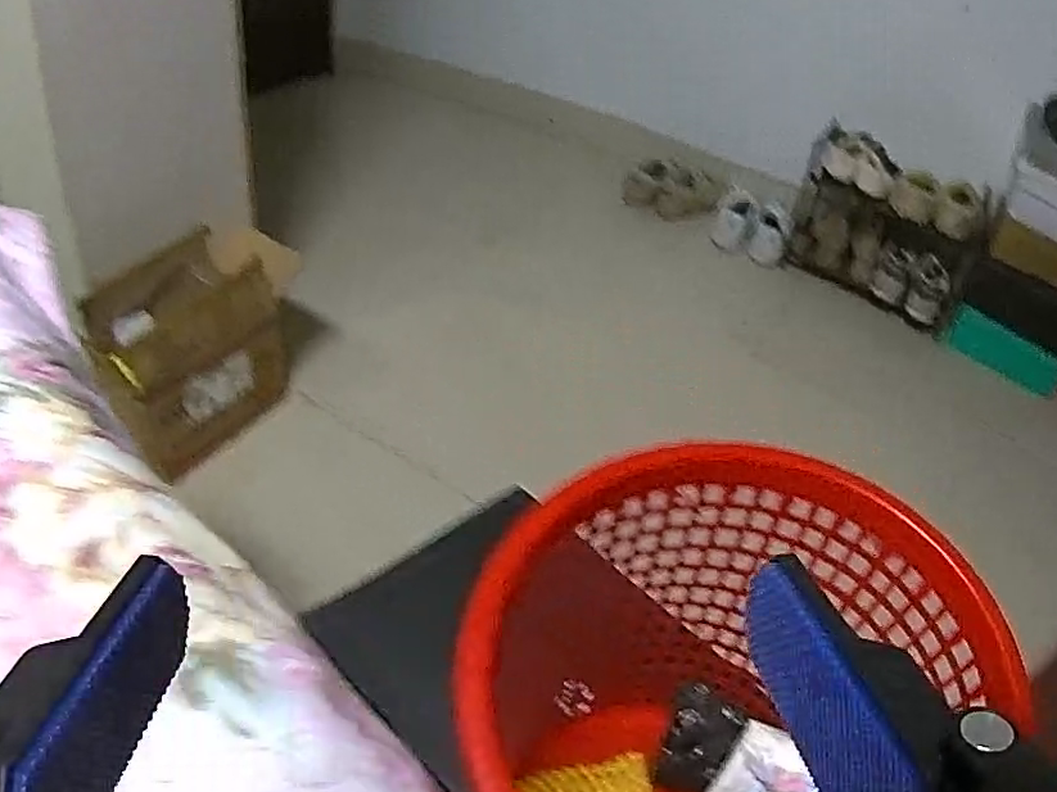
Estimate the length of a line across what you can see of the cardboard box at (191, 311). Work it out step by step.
Actual size ~ 29.1 cm
Edge pixels: (155, 254), (259, 415)
Size in the image = sqrt((259 - 155)**2 + (415 - 254)**2) = 192 px
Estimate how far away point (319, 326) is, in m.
1.400
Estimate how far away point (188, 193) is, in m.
1.110
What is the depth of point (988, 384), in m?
1.387
